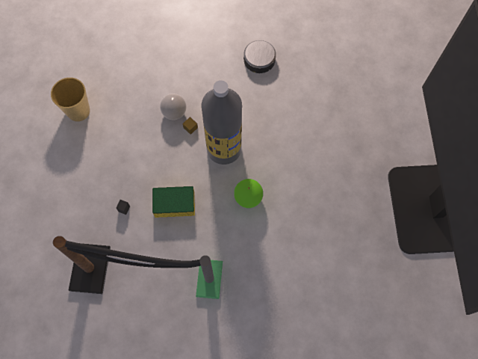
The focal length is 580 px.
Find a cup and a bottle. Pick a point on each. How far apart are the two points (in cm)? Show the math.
Cup: at (71, 96), depth ≈ 147.7 cm
Bottle: at (222, 123), depth ≈ 122.7 cm
Gap across the image ≈ 40.5 cm
Depth gap = 147.7 - 122.7 = 25.0 cm
Total distance = sqrt(gap across the image^2 + depth gap^2) = sqrt(40.5^2 + 25.0^2) = 47.6 cm
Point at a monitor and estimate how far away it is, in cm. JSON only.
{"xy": [453, 164], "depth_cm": 121.8}
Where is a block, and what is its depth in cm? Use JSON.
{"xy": [122, 206], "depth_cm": 137.0}
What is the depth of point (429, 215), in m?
1.388
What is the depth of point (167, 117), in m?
1.452
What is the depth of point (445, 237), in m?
1.370
